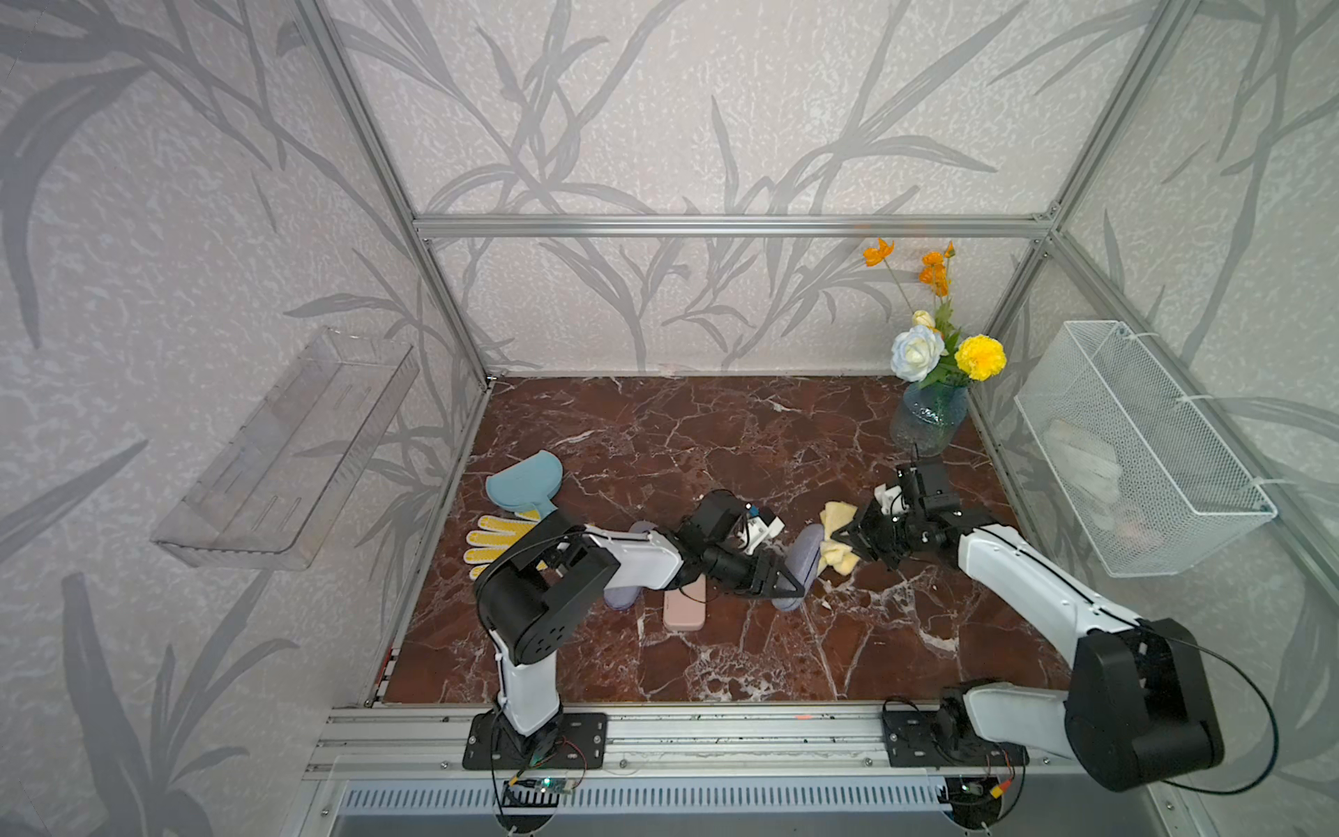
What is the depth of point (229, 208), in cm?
61.7
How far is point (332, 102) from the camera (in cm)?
77.7
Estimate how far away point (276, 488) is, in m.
0.690
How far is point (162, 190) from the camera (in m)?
0.541
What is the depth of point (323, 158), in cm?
76.6
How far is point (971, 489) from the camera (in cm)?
103.3
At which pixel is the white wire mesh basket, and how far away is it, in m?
(1162, 496), 0.617 m
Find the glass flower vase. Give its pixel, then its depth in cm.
(923, 419), 100.4 cm
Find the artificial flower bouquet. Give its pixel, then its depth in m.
(933, 349), 0.799 m
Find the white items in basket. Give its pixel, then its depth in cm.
(1092, 466), 78.2 cm
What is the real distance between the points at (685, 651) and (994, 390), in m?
0.914
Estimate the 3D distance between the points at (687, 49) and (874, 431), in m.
0.791
